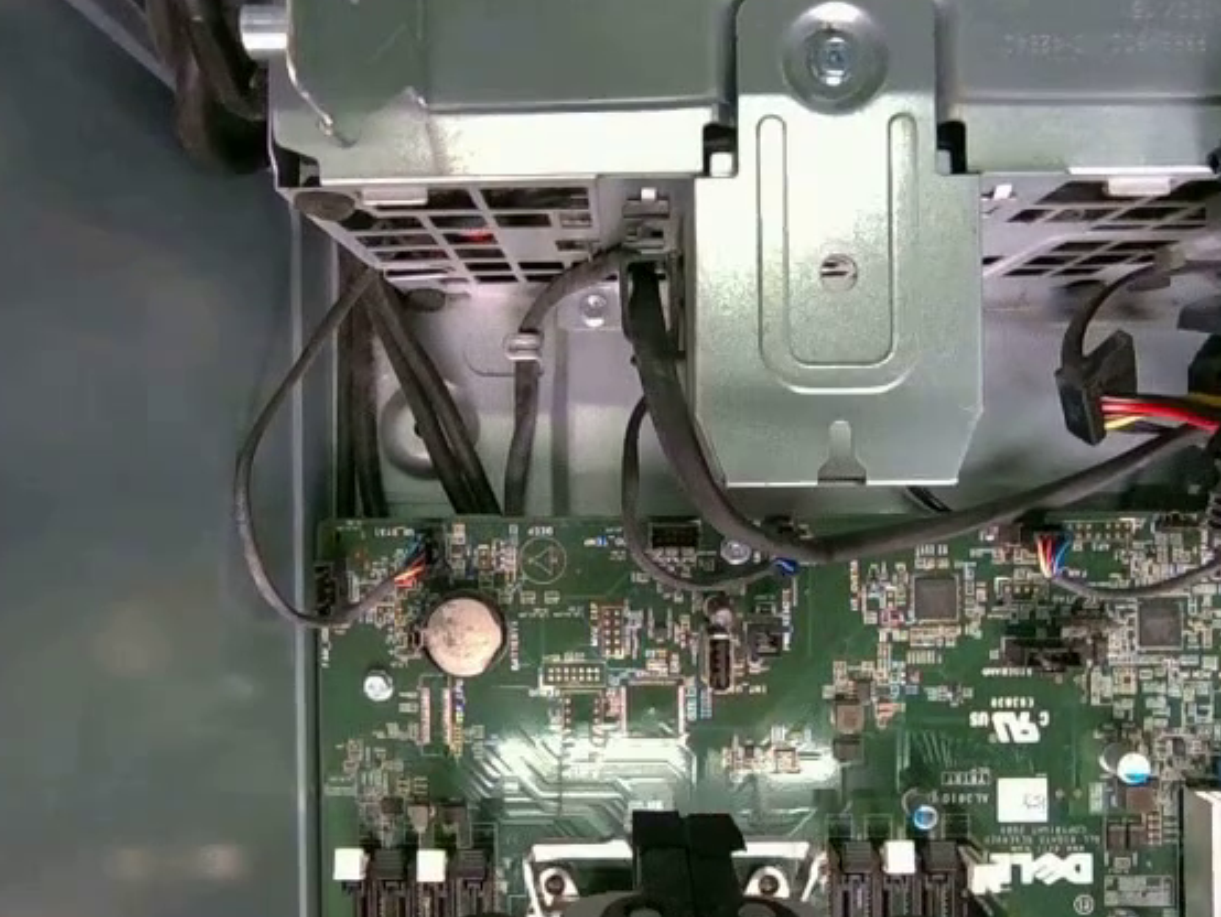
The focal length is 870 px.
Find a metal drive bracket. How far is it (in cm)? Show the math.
Pixel: (834, 292)
Endpoints: (695, 235), (977, 235)
Apparent span = 977 - 695 = 282 px
Real span ≈ 4.7 cm
Depth = focal length · real span / apparent span = 870 · 4.7 / 282 = 14.5 cm
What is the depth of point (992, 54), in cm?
14.6
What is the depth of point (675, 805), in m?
0.228
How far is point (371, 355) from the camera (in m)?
0.244
